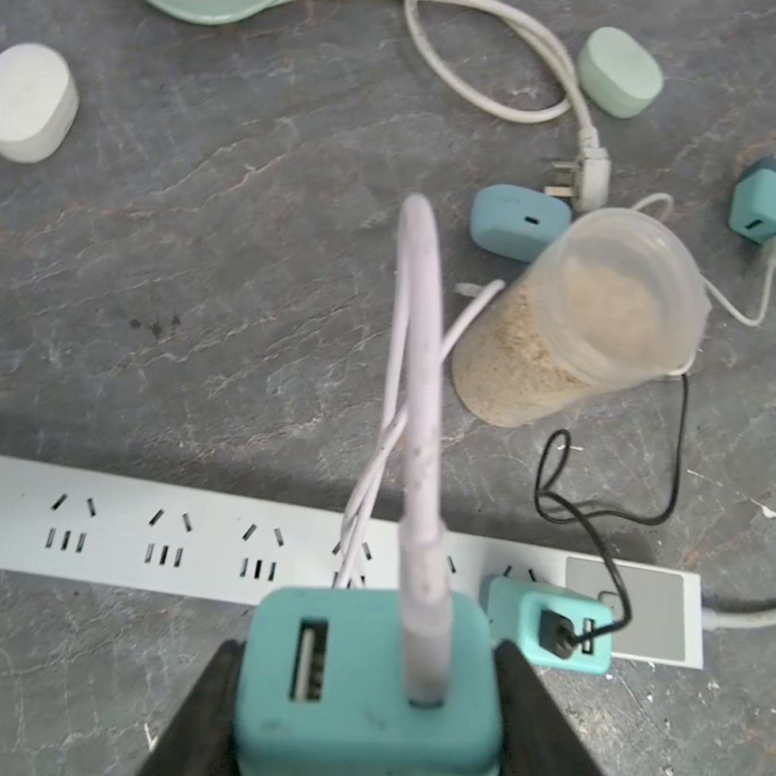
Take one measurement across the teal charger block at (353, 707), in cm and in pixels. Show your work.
True size ≈ 3.6 cm
Opposite edges: (237, 707), (499, 707)
Size in the image = 499 - 237 = 262 px
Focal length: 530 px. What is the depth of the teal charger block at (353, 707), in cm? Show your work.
Depth = focal length * true size / size in the image = 530 * 3.6 / 262 = 7.3 cm
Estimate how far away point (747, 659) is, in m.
0.301
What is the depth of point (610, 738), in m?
0.279
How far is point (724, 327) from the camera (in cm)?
35.5
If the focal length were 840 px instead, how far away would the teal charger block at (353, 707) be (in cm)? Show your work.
Depth = focal length * true size / size in the image = 840 * 3.6 / 262 = 11.5 cm
